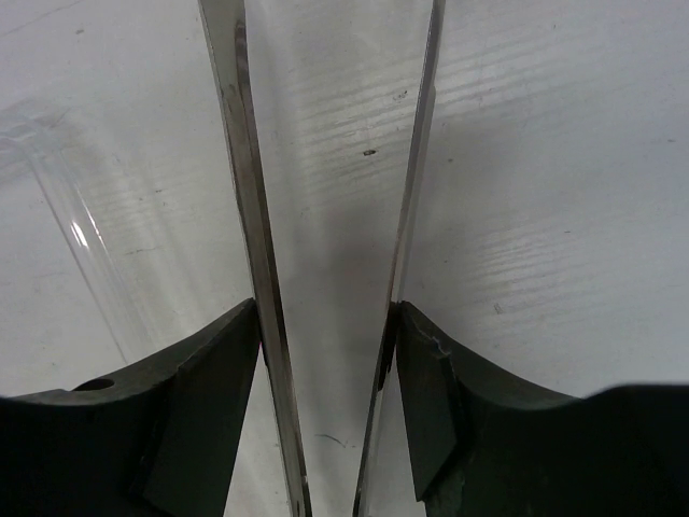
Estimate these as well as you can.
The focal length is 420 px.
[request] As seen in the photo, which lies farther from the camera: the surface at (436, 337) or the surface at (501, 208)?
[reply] surface at (501, 208)
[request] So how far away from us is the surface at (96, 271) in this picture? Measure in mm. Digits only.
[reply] 186
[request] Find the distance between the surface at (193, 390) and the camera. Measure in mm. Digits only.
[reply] 85
